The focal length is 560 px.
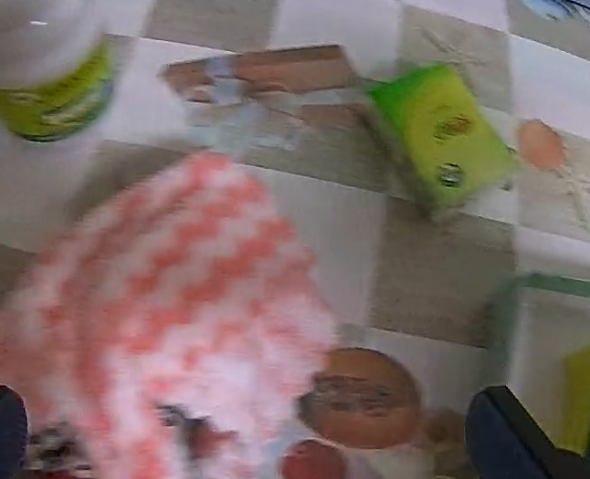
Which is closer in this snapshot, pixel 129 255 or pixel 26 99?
pixel 129 255

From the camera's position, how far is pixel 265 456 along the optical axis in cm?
20.3

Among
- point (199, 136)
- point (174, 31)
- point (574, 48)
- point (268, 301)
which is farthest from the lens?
point (574, 48)

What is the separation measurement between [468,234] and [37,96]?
193 millimetres

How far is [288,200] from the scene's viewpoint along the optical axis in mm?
244

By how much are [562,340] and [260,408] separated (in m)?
0.14

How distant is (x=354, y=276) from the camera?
0.23 metres

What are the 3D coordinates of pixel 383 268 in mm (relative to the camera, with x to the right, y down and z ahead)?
(38, 12, 237)

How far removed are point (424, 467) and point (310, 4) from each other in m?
0.24

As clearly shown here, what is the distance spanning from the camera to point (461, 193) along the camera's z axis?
229 mm

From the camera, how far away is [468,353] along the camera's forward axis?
0.23 meters

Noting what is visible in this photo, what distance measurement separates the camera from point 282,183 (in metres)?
0.25

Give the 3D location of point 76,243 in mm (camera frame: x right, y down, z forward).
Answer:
(-78, 1, 191)

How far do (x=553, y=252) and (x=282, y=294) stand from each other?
0.464 ft

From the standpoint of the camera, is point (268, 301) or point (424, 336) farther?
point (424, 336)

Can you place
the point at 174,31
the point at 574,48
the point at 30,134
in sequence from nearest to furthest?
the point at 30,134 → the point at 174,31 → the point at 574,48

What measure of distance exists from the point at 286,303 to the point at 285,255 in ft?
0.06

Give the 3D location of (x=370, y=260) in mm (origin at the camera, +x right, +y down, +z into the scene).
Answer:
(32, 9, 238)

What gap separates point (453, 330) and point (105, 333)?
14.3 cm

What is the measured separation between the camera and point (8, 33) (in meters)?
0.17

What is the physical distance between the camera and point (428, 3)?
30.0cm

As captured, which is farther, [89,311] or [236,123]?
[236,123]

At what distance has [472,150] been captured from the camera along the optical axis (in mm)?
236
